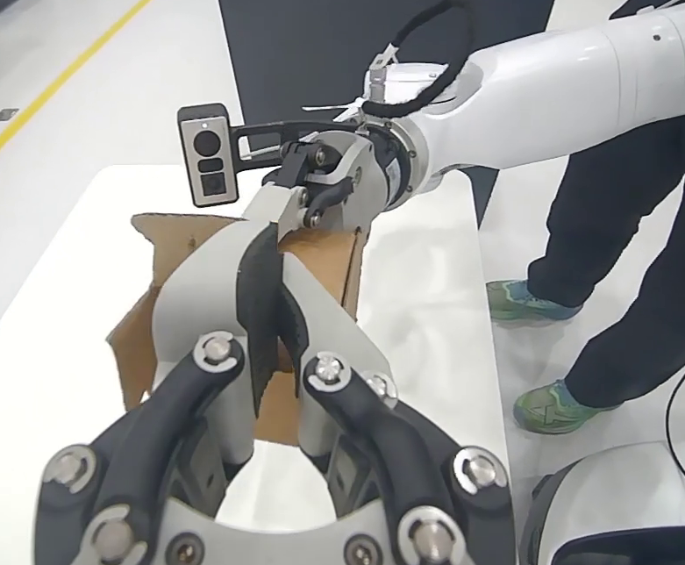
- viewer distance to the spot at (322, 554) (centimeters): 6.0
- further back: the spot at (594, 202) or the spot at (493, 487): spot at (594, 202)
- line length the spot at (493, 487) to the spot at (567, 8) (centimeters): 316.4
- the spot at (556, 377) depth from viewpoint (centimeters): 116.0
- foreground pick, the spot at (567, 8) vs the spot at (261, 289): spot at (261, 289)
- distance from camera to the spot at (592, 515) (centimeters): 70.5
